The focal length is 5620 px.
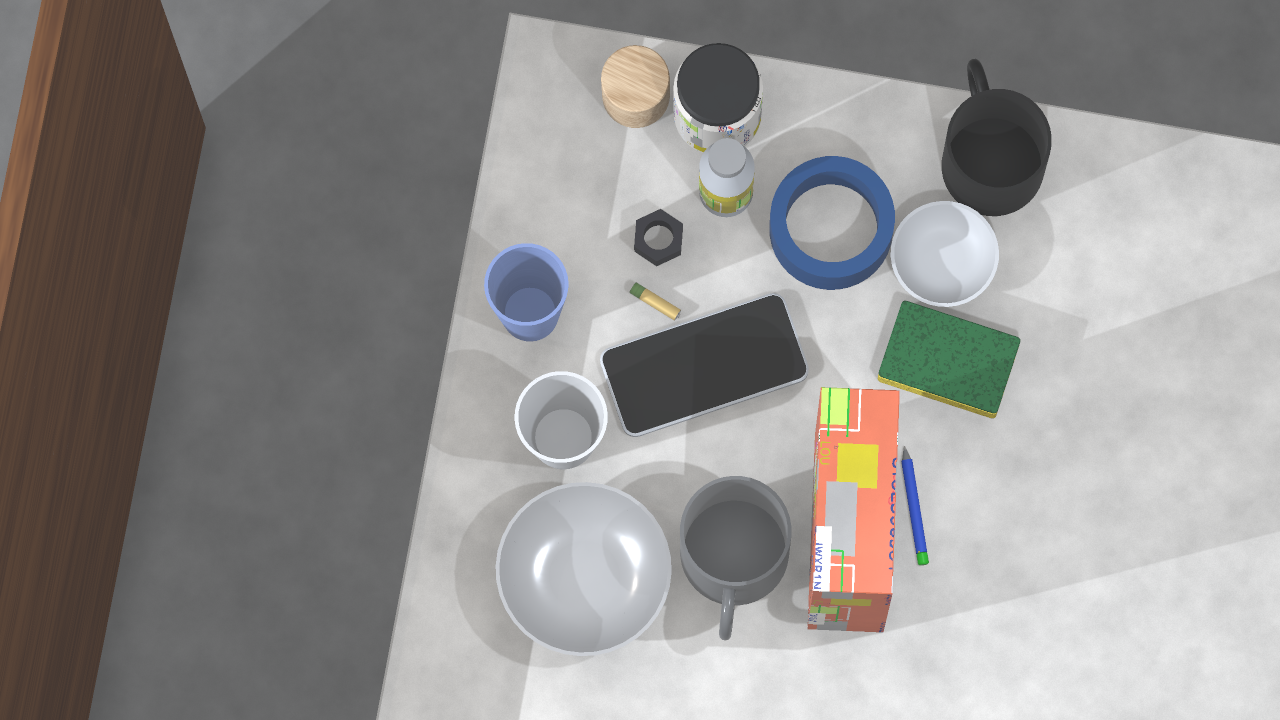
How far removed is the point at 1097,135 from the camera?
15.212ft

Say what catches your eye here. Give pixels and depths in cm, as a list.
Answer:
- pen (914, 509): 456.7 cm
- cup (561, 418): 459.0 cm

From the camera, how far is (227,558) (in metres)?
5.258

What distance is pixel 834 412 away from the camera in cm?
438.7

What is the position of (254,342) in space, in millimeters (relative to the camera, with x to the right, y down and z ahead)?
(-363, -16, 5298)

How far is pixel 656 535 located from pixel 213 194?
36.98 inches

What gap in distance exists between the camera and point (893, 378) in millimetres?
4569

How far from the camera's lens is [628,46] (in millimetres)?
4594

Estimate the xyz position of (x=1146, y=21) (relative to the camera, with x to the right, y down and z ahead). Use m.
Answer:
(0.482, -0.322, 5.352)

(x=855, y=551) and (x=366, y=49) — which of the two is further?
(x=366, y=49)

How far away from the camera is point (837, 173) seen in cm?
459.0

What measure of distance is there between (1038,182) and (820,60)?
0.796 m

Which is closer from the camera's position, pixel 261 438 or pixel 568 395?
pixel 568 395

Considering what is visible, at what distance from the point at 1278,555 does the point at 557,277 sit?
628 mm

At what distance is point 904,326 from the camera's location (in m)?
4.577

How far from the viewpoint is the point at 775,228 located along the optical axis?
457.4 centimetres

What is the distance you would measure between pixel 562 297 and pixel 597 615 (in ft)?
0.872
